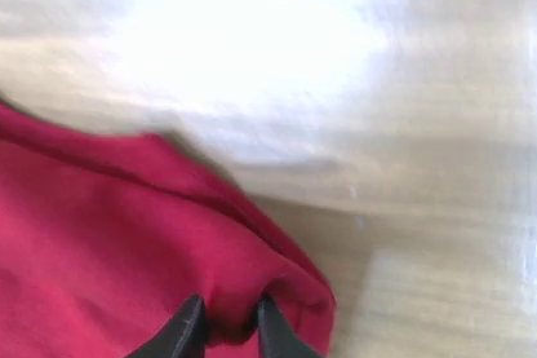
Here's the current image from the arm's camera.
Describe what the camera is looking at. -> A piece of red cloth lies folded on a pale, shiny surface with a faint wood-like grain. Two dark gripper fingers reach in from the bottom edge, close to a fold in the cloth. Bright light reflects off the surface near the top, and the picture is somewhat blurry.
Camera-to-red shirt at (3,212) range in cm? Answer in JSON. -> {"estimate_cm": 19.6}
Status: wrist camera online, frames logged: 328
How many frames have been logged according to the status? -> The status says 328 frames have been logged.
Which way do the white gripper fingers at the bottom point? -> They're dark, not white, and point upward.
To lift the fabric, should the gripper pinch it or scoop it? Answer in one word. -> Pinch
